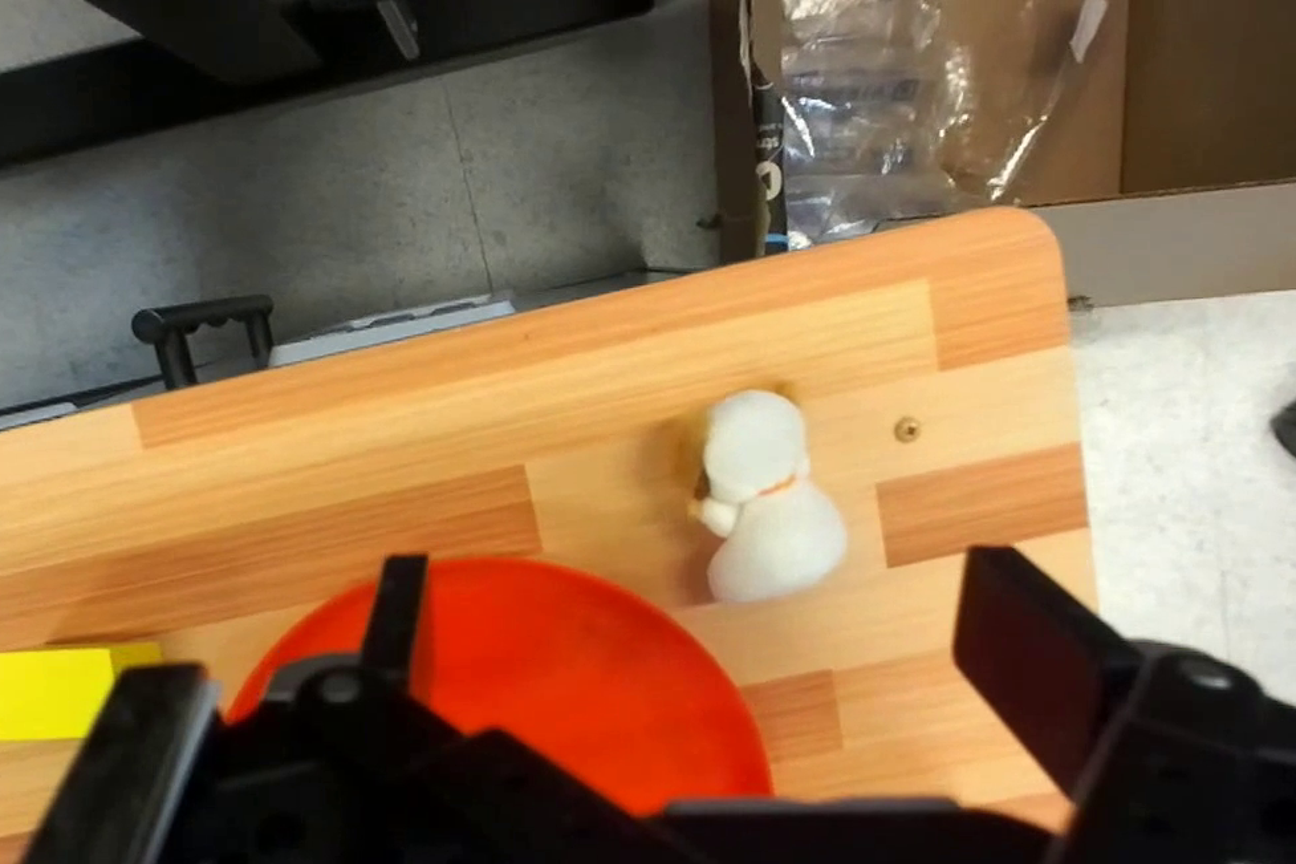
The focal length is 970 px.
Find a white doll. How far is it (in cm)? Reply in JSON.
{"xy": [774, 519], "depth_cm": 28.3}
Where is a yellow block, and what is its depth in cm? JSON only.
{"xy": [41, 685], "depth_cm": 29.1}
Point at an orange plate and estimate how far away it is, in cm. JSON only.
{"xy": [561, 661], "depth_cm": 32.4}
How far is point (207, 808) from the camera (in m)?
0.099
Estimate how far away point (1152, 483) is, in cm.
91.8
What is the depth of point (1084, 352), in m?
0.892
